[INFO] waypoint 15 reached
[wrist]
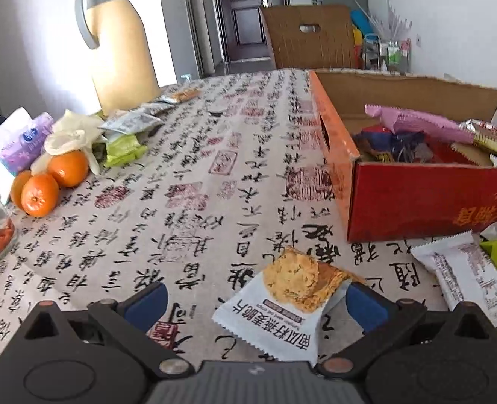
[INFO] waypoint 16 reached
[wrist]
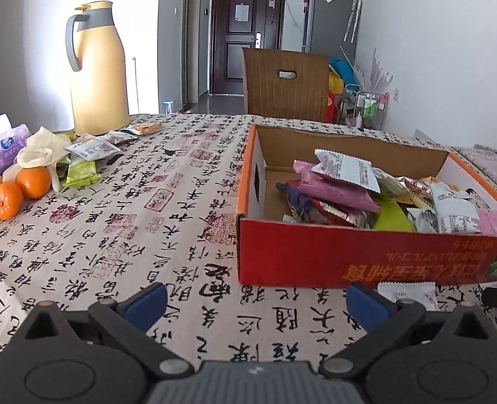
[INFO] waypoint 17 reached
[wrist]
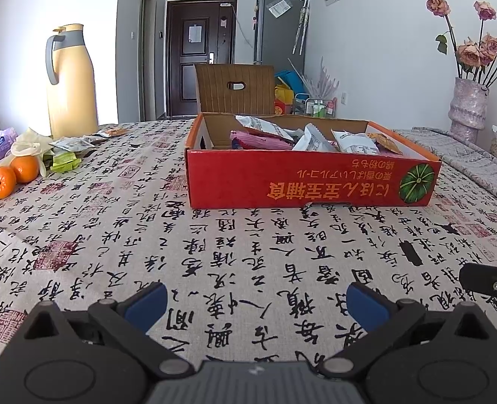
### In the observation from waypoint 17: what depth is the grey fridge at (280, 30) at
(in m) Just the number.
2.716

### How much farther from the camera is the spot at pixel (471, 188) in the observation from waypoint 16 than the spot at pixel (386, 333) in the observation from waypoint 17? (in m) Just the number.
0.244

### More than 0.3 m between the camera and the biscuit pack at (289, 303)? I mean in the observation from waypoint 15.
No

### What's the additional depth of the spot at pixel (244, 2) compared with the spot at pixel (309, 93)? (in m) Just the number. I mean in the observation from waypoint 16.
2.595

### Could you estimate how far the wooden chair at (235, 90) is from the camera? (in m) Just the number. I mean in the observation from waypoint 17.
1.259

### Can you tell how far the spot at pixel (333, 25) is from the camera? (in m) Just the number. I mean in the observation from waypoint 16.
2.459

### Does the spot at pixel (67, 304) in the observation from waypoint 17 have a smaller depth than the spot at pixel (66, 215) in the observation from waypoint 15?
Yes

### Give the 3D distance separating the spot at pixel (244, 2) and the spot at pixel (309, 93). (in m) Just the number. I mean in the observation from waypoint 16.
3.835

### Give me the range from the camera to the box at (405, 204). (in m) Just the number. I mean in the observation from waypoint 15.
0.163

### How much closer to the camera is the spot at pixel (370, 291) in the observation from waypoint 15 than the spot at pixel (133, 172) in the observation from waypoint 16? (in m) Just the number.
0.287

